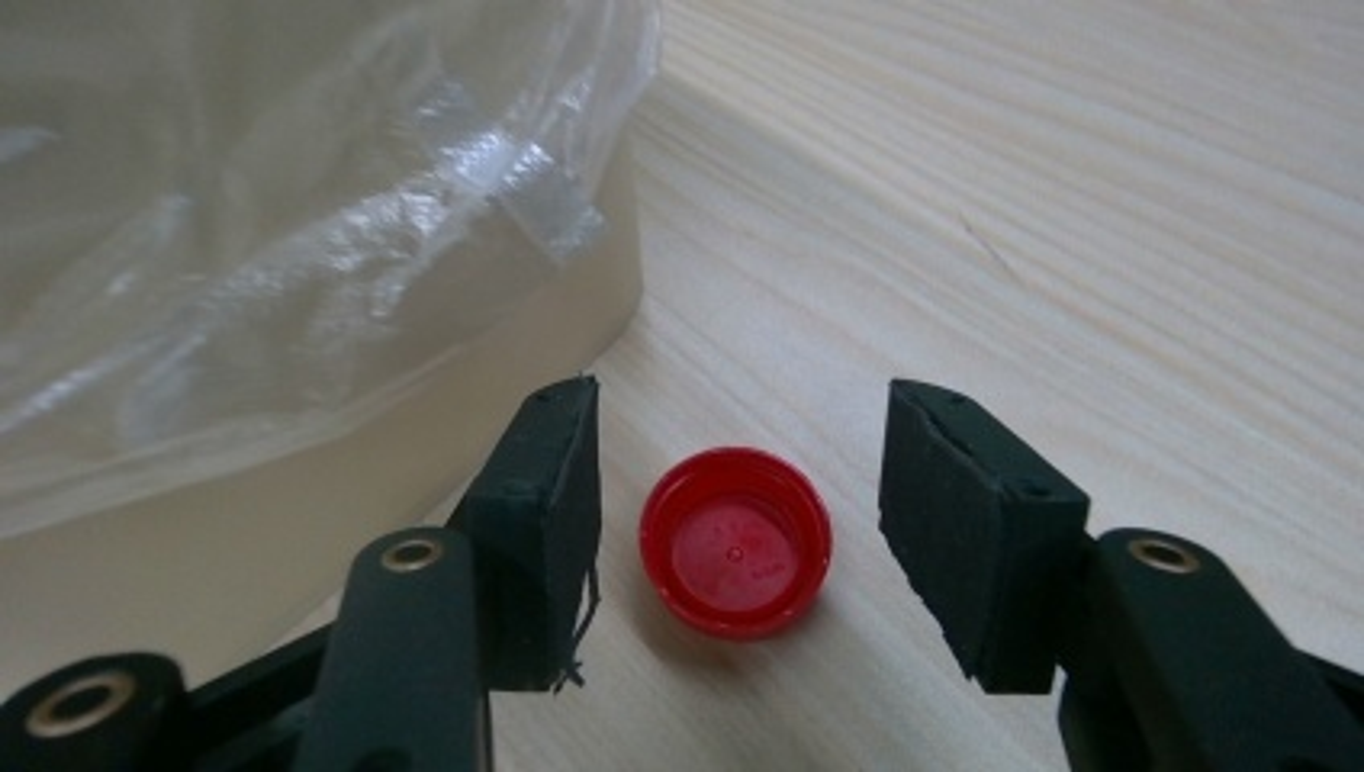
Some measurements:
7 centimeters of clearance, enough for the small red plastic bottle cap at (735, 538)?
yes
